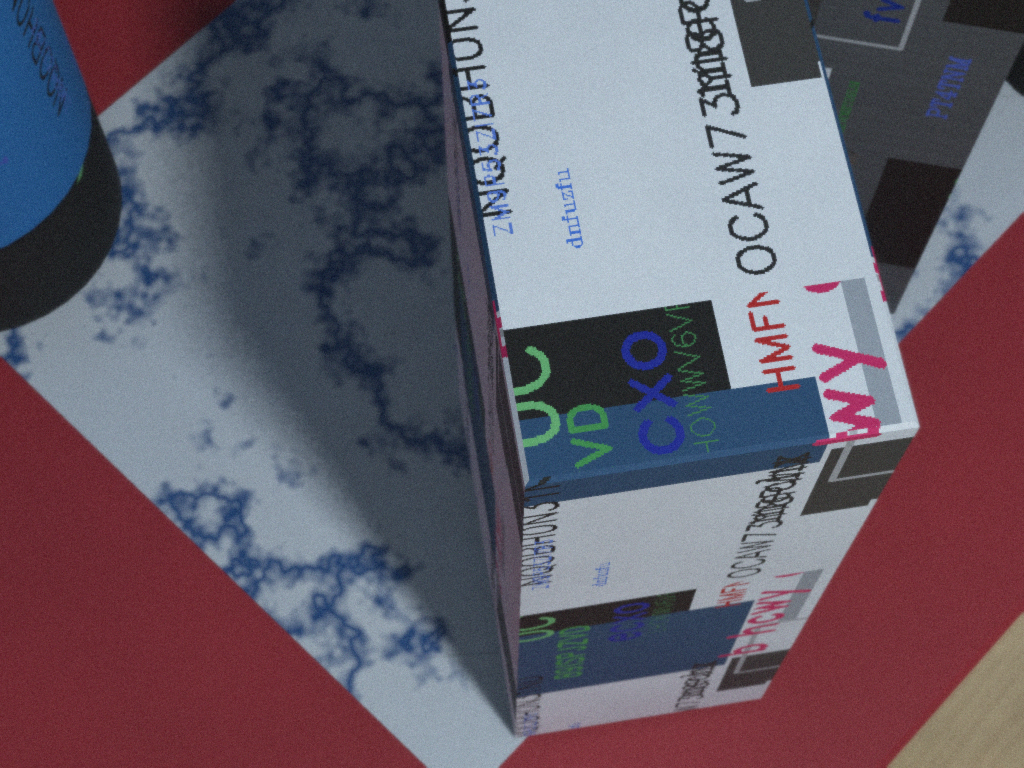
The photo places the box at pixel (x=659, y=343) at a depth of 28.9 centimeters.
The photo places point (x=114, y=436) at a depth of 48.3 centimeters.
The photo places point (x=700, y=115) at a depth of 30.5 centimeters.
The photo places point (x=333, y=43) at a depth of 52.9 centimeters.
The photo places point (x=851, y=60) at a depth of 39.2 centimeters.
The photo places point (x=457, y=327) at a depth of 43.6 centimeters.
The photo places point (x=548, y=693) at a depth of 41.4 centimeters.
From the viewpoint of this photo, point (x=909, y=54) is 38.6 centimeters away.
